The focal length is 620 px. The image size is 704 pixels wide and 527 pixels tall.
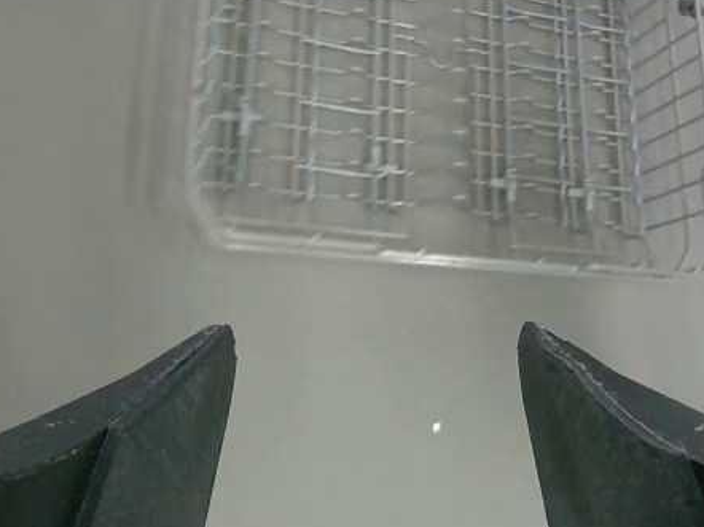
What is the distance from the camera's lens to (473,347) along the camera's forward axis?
551 mm

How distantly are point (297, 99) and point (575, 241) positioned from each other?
29.3 cm

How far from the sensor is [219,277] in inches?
19.79

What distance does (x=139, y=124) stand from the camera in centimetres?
50.4

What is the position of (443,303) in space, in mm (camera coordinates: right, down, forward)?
(81, 35, 550)

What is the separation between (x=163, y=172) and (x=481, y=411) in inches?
13.27

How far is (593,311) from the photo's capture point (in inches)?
23.20

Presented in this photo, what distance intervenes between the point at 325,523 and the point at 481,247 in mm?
270

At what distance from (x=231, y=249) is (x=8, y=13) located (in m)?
0.253

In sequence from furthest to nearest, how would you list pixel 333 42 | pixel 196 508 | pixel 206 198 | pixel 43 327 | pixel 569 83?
1. pixel 569 83
2. pixel 333 42
3. pixel 206 198
4. pixel 43 327
5. pixel 196 508

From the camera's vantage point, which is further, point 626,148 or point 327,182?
point 626,148

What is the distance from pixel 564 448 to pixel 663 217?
0.591 metres

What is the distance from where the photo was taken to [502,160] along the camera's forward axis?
1.916 ft

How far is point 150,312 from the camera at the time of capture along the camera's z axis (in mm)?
485

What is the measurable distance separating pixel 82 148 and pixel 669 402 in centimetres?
48.6

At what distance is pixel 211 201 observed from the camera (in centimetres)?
51.0

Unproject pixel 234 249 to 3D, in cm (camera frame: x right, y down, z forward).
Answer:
(-9.5, -1.2, 50.9)

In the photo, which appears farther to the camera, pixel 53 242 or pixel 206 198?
pixel 206 198

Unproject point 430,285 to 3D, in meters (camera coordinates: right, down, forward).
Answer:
(0.070, 0.020, 0.550)

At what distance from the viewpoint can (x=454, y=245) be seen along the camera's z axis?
21.97 inches

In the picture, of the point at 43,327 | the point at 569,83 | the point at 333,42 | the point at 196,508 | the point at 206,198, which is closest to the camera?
the point at 196,508

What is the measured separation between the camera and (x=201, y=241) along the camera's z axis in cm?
50.4
